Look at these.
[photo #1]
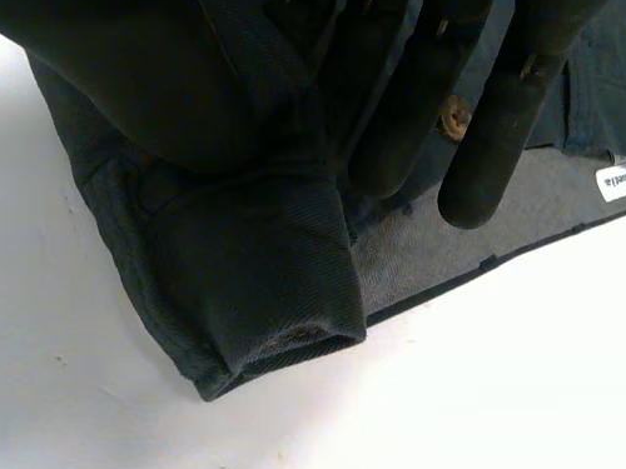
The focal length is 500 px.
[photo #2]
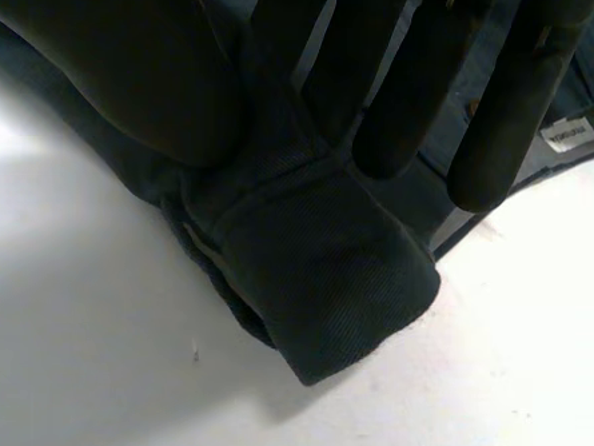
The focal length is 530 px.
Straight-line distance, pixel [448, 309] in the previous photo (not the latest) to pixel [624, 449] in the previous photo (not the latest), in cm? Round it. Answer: 11
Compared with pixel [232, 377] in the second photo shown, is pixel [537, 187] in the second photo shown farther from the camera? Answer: yes
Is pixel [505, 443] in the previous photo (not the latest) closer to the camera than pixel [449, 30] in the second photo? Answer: no
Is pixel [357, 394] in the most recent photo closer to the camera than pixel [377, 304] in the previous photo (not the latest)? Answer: yes
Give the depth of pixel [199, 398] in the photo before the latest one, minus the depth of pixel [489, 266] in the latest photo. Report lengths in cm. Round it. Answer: -7
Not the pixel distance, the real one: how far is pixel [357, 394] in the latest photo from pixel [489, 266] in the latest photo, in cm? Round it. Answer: 9
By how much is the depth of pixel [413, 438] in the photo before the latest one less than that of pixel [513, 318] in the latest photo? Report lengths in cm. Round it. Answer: 4
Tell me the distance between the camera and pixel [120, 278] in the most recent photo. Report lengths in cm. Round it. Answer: 13
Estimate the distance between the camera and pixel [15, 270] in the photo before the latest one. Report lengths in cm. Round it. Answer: 12
